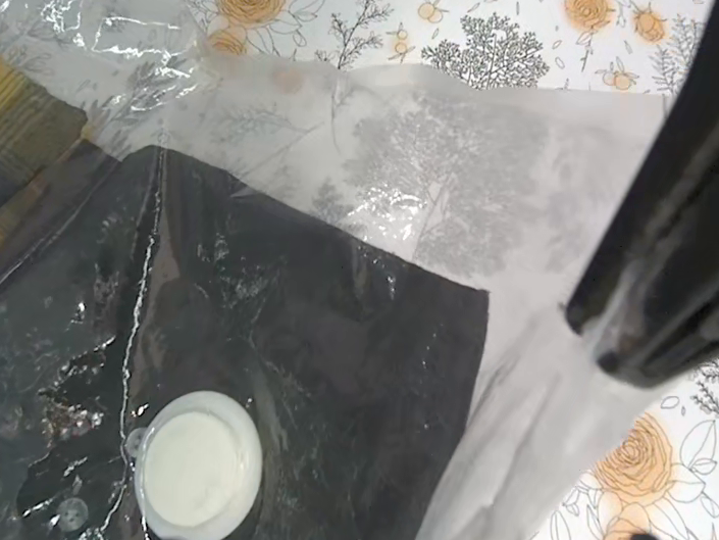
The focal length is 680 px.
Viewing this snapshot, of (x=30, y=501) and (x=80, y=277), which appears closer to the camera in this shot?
(x=30, y=501)

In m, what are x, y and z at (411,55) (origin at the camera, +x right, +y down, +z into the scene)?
(0.031, -0.115, 0.380)

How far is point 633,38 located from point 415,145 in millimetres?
151

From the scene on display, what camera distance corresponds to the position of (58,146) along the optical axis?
31.7 cm

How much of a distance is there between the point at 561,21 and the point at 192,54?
215mm

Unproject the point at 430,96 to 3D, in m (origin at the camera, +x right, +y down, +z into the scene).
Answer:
(0.041, -0.091, 0.372)

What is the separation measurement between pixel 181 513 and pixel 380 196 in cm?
16.3

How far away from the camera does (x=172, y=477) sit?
0.275 m

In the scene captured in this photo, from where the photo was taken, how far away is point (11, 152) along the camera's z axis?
0.309 metres

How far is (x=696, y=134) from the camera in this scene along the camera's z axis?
0.242 feet

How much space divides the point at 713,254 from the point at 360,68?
32.0 centimetres

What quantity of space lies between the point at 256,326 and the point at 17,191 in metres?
0.118

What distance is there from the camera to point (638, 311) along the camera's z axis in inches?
3.32

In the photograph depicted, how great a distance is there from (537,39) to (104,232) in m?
0.255

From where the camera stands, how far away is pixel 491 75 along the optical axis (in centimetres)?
37.7

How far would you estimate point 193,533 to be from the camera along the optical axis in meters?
0.272

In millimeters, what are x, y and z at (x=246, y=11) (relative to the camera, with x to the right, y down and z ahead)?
(-64, -140, 384)

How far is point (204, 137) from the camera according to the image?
35.7 centimetres

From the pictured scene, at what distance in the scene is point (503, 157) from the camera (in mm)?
361
